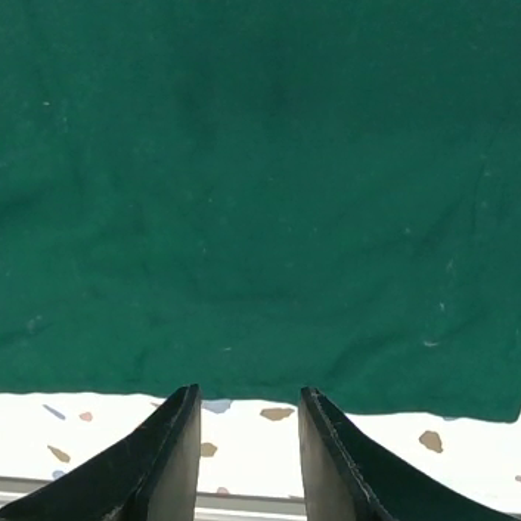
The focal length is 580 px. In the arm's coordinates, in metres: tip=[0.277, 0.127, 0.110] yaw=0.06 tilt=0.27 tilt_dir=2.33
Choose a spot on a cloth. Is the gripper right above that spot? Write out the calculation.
Cloth: pixel (263, 182)
Going straight down, the gripper lands at: (294, 220)
Gap right in the picture ≈ -0.013 m
Gap up in the picture ≈ 0.015 m
Picture right, in the arm's axes = (cos(yaw), sin(yaw)) = (cos(0.06), sin(0.06)) = (0.998, 0.060)
Picture up, in the arm's axes = (-sin(yaw), cos(yaw)) = (-0.060, 0.998)
Move = gap right × picture right + gap up × picture up = -0.013 × (0.998, 0.060) + 0.015 × (-0.060, 0.998) = (-0.014, 0.014) m
Target = tip + move = (0.277, 0.127) + (-0.014, 0.014) = (0.263, 0.141) m
Length of the move = √((-0.014)² + 0.014²) = 0.01980 m
Lined up (within 0.02 m)? 0.01980 < 0.02, so yes
